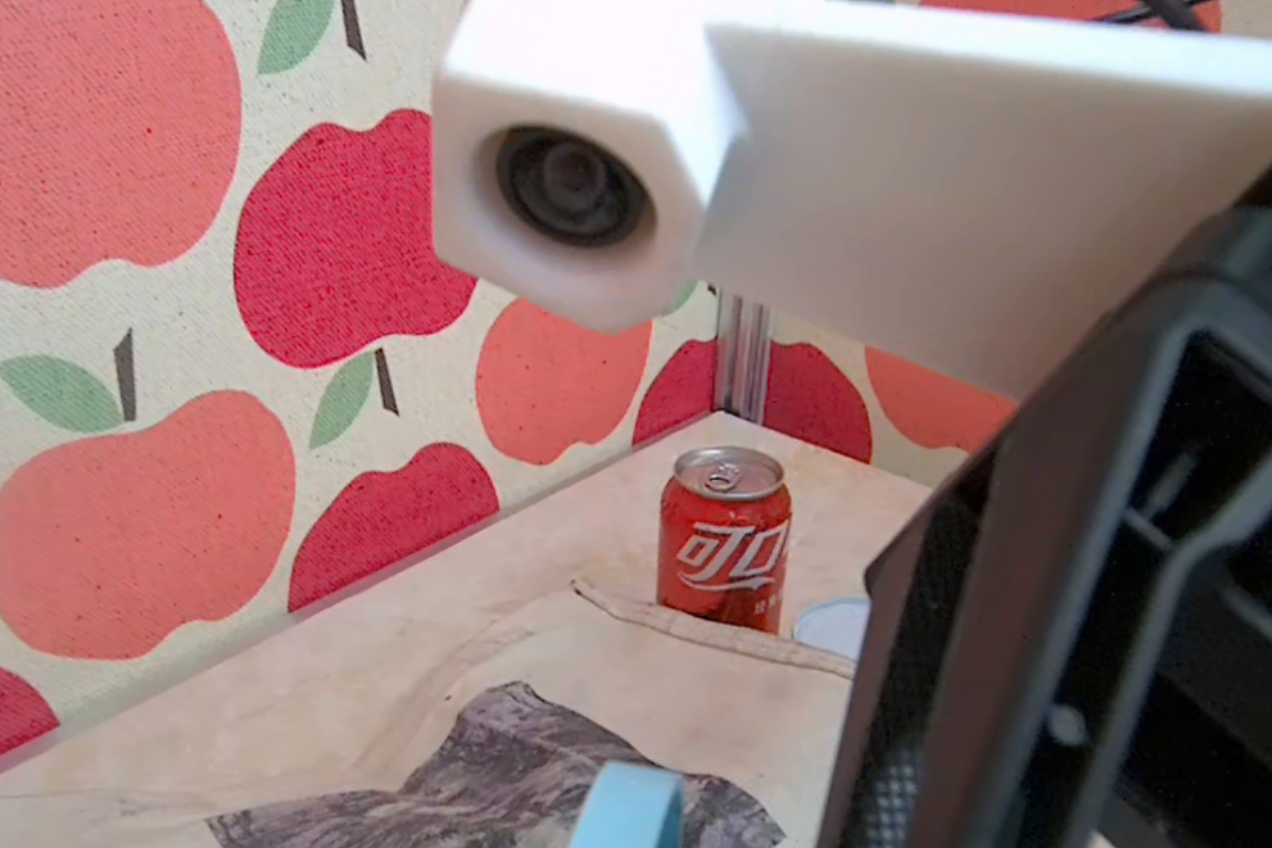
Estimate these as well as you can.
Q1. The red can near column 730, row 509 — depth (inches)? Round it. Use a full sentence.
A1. From the viewpoint of this photo, the red can near column 730, row 509 is 19 inches away.

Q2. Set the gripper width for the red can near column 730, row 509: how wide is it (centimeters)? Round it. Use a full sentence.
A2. To grasp the red can near column 730, row 509, the gripper must open about 6 centimeters.

